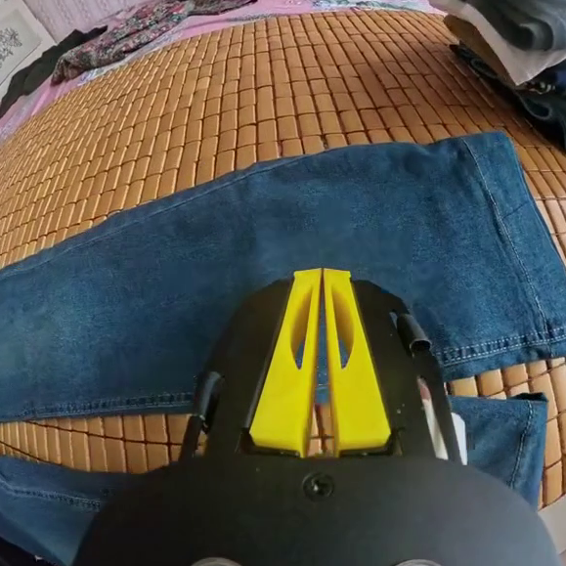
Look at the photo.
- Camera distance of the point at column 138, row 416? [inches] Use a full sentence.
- Along the camera's viewing axis, the point at column 138, row 416 is 8.5in out.
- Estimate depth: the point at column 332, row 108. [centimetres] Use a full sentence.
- Looking through the camera, the point at column 332, row 108 is about 30.4cm away.
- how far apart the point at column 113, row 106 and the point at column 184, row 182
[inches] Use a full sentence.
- The actual distance between the point at column 113, row 106 and the point at column 184, row 182 is close to 13.7in.
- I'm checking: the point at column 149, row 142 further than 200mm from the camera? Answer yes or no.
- yes
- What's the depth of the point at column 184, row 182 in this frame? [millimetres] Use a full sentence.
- In camera coordinates, the point at column 184, row 182 has a depth of 299mm.
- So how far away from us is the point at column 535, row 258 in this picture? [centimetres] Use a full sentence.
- The point at column 535, row 258 is at a depth of 18.8cm.
